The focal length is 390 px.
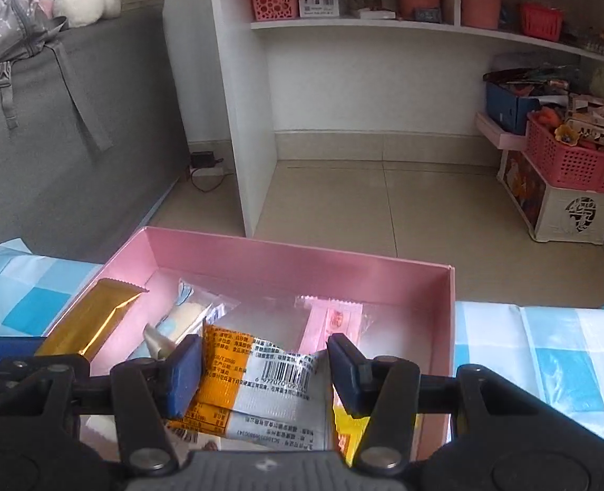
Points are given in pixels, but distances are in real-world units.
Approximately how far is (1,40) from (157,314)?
437mm

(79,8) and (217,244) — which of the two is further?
(79,8)

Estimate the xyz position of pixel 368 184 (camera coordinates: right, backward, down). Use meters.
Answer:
(0.186, -1.070, -0.167)

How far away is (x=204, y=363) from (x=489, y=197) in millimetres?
1062

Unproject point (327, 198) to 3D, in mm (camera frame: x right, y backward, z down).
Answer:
(67, -1023, -123)

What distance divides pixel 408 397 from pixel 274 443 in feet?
0.186

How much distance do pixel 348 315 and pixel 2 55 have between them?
1.806ft

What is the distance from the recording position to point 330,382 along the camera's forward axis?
127 mm

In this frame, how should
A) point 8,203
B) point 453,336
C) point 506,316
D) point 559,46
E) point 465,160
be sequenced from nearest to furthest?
point 453,336, point 506,316, point 8,203, point 559,46, point 465,160

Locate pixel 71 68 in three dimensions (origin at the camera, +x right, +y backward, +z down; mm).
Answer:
(-391, -543, -312)

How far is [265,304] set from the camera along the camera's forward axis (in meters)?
0.292

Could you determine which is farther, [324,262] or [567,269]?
[567,269]

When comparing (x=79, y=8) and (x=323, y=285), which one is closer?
(x=323, y=285)

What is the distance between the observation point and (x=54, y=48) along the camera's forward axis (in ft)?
1.619

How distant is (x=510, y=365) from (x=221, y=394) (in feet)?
0.694

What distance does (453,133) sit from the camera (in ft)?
3.646

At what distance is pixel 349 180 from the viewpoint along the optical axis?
108.8cm

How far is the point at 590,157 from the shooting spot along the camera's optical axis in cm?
66.5

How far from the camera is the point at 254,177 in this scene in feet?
2.968

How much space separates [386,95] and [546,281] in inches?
26.23

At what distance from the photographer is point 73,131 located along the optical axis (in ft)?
1.919

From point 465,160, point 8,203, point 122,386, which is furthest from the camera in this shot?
point 465,160

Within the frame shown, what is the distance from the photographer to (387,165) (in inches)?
45.38
